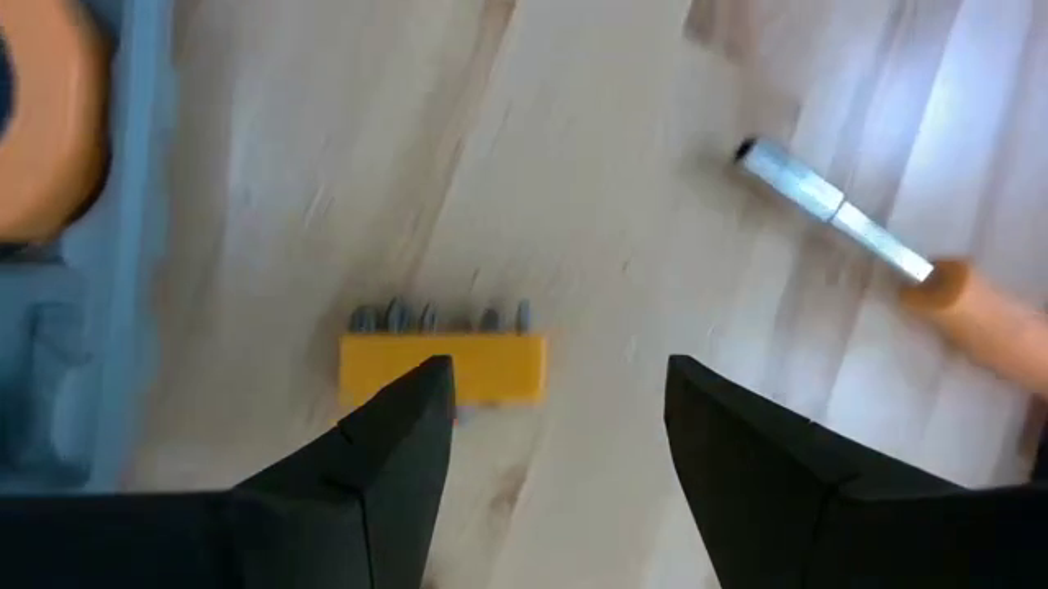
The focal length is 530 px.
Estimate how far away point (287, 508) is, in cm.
4.3
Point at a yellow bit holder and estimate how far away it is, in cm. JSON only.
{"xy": [498, 368], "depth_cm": 12.6}
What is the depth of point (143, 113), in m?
0.094
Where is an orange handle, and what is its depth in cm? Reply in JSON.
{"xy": [988, 328], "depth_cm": 16.8}
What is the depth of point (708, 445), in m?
0.086
